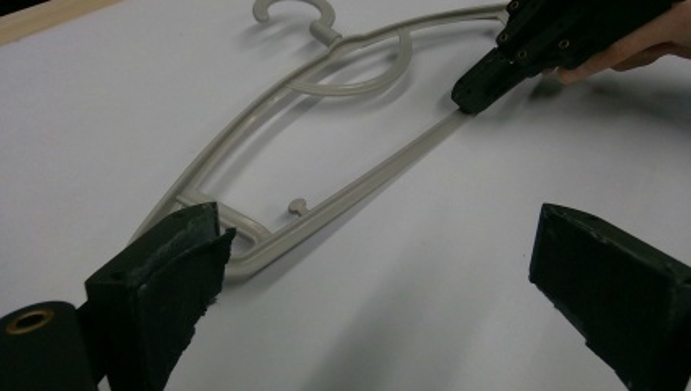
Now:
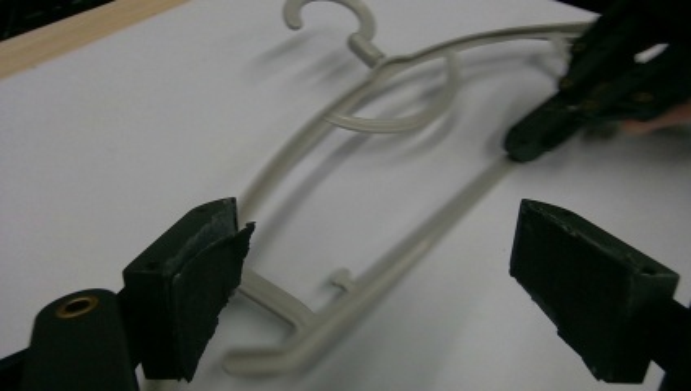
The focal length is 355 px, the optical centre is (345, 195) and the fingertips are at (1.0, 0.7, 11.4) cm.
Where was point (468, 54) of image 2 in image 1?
[421, 33]
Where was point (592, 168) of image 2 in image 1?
[538, 123]
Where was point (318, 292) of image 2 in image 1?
[277, 217]
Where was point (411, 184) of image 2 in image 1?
[365, 135]
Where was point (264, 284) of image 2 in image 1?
[229, 210]
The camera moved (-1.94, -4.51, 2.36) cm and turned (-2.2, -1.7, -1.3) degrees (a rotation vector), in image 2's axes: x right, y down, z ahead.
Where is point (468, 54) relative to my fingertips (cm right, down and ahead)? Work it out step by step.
In image 1: (421, 33)
Lens distortion: small
Without the rotation = (421, 33) rotated by (2.2, 1.7, 1.3) degrees = (438, 17)
Shift in y = 17 - 54 = -37 px
Pixels from centre = 17 - 195 = -178 px
Depth = (focal length × move down - pixels from centre × move ahead) / shift = (355 × (-4.51) - (-178) × 2.36) / (-37) = (-1601.05 - (-420.08)) / (-37) = -1180.97 / (-37) = 31.9 cm
Right of the camera = (x - centre x) × depth / focal length = (468 - 345) × 31.9 / 355 = 11.1 cm
Down from the camera = (y - centre y) × depth / focal length = (54 - 195) × 31.9 / 355 = -12.7 cm
Offset = (right, down, depth) - fingertips = (11.1, -12.7, 31.9) - (1.0, 0.7, 11.4) = (10.1, -13.4, 20.5) cm
If I closed now, would that point be between the fingertips? no
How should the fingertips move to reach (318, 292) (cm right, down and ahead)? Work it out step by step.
In image 1: (277, 217)
Lens distortion: small
Without the rotation = (277, 217) rotated by (2.2, 1.7, 1.3) degrees = (288, 202)
Shift in y = 202 - 292 = -90 px
Pixels from centre = 202 - 195 = 7 px
Depth = (focal length × move down - pixels from centre × move ahead) / shift = (355 × (-4.51) - 7 × 2.36) / (-90) = (-1601.05 - 16.52) / (-90) = -1617.57 / (-90) = 18.0 cm
Right of the camera = (x - centre x) × depth / focal length = (318 - 345) × 18.0 / 355 = -1.4 cm
Down from the camera = (y - centre y) × depth / focal length = (292 - 195) × 18.0 / 355 = 4.9 cm
Offset = (right, down, depth) - fingertips = (-1.4, 4.9, 18.0) - (1.0, 0.7, 11.4) = (-2.4, 4.2, 6.6) cm
If I closed now, would that point be between the fingertips? no
